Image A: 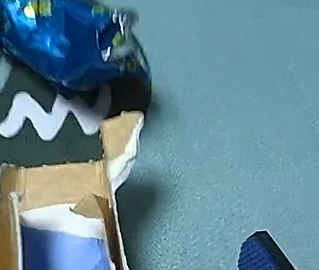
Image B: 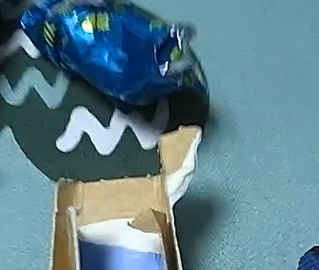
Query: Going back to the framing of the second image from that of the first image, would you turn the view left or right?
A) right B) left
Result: B
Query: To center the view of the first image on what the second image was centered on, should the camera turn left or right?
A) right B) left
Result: B
